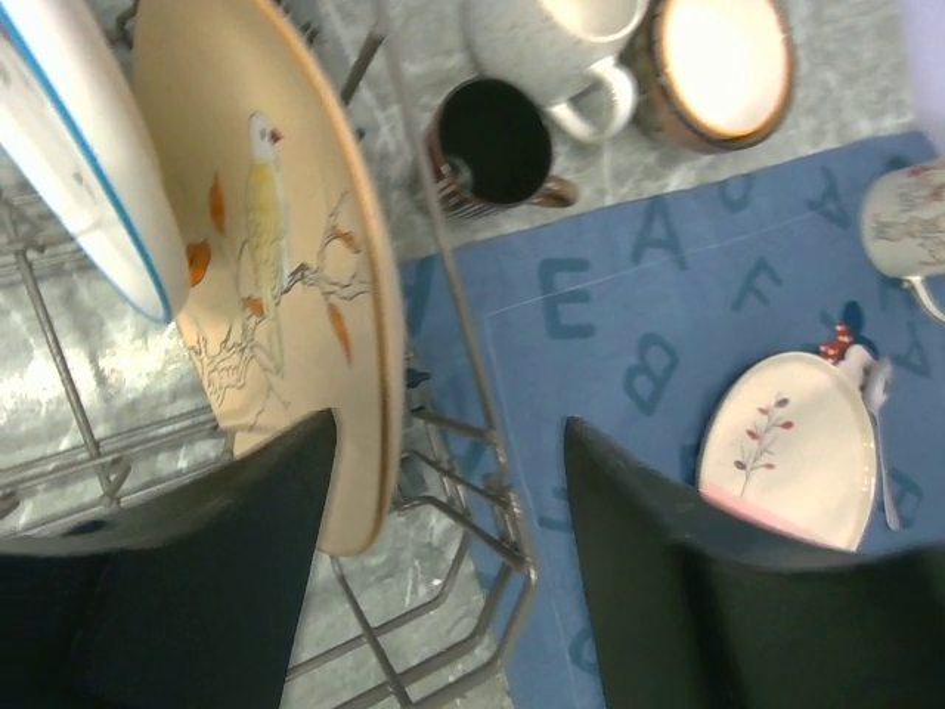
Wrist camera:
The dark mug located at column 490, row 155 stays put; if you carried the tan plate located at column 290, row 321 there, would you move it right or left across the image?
right
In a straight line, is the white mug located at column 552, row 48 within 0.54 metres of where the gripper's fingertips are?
yes
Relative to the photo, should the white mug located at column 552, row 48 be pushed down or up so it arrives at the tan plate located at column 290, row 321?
down
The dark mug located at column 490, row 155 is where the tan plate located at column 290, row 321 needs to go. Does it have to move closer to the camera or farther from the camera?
farther
